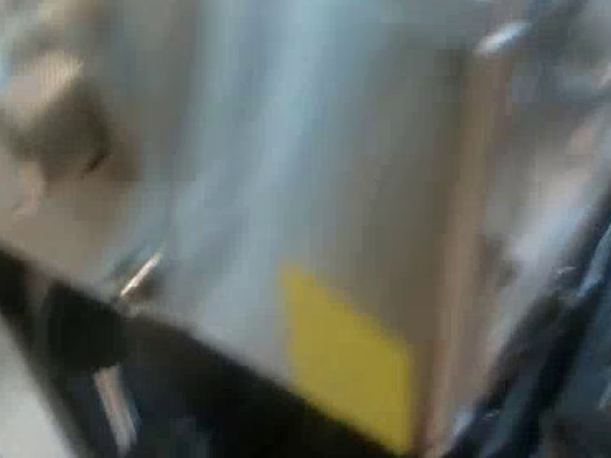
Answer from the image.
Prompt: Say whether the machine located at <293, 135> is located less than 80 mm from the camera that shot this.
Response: No

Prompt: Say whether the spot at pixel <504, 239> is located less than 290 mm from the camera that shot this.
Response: Yes

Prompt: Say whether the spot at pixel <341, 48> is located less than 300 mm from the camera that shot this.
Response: Yes

